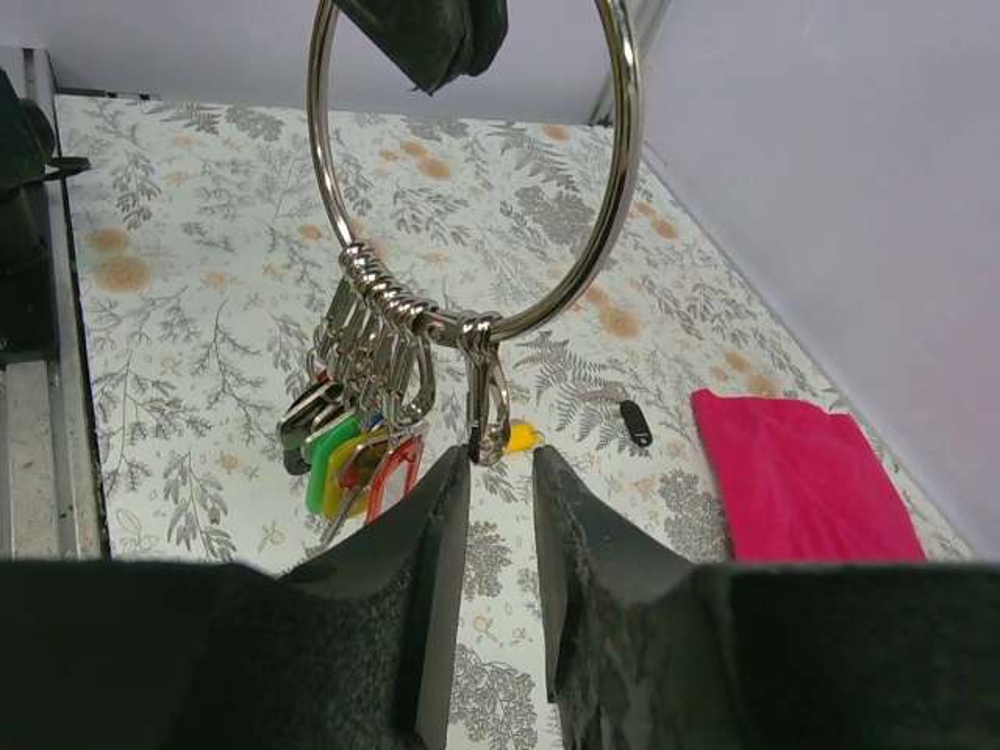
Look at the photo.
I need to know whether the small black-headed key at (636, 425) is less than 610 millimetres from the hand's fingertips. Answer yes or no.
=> yes
